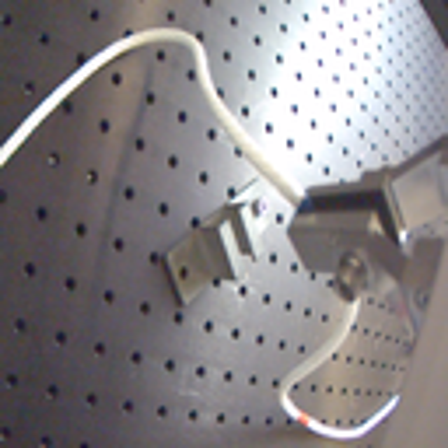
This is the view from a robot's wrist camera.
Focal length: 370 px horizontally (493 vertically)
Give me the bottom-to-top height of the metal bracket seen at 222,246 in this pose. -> 2.8 cm
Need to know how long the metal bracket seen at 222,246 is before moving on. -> 8.2 cm
